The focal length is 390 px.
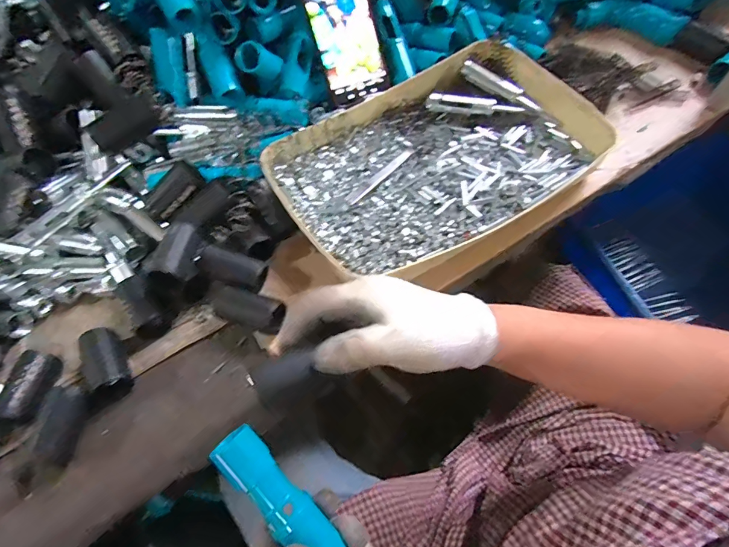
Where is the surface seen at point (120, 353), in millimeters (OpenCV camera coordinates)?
(-229, 76, 368)

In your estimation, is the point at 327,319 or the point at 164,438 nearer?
the point at 327,319

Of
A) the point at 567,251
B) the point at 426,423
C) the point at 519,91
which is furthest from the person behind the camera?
the point at 426,423

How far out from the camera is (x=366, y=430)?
88.0 cm

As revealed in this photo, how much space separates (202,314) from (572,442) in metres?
0.428

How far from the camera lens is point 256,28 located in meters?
0.465

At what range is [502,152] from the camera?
45.2 cm

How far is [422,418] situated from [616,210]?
59.8 centimetres

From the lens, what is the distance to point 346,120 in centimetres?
45.4

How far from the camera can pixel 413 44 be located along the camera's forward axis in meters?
0.520

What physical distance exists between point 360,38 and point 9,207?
0.413 meters

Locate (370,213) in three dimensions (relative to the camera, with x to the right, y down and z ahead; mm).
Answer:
(6, -59, 391)

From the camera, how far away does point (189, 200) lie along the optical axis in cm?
39.9

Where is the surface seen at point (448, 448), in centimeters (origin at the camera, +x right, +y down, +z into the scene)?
(18.2, 37.9, 82.7)

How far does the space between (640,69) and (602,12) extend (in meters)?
0.131

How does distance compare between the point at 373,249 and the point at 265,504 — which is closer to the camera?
the point at 265,504

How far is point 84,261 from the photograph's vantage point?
418 mm

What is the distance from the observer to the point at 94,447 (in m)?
0.338

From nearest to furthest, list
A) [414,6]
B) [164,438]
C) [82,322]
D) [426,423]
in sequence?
[164,438], [82,322], [414,6], [426,423]

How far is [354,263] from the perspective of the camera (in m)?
0.354

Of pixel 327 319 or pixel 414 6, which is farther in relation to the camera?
pixel 414 6

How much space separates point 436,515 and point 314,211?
0.357 metres

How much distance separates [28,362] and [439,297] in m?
0.370
